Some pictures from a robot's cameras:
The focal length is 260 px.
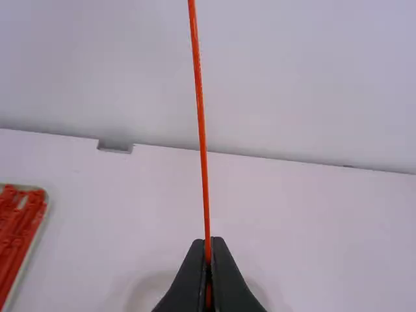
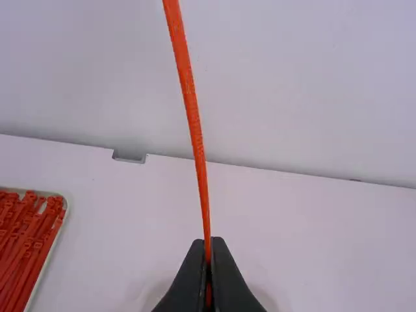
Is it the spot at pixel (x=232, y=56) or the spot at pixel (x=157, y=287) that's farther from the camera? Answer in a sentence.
The spot at pixel (x=232, y=56) sits farther back.

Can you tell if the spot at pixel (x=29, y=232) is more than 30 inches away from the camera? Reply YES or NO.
NO.

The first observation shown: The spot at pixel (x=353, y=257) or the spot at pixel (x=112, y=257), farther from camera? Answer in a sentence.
The farther one is the spot at pixel (x=353, y=257).

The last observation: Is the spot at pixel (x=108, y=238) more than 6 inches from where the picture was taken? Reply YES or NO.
YES.

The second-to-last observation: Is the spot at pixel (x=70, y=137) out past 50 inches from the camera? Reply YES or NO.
NO.

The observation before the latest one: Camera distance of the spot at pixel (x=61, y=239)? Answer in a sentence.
The depth is 13.9 inches.

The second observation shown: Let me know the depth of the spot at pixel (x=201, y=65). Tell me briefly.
Maybe 17.5 inches.

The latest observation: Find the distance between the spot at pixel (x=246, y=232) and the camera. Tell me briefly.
17.9 inches or so.

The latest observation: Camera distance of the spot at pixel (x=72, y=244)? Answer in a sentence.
The depth is 14.4 inches.

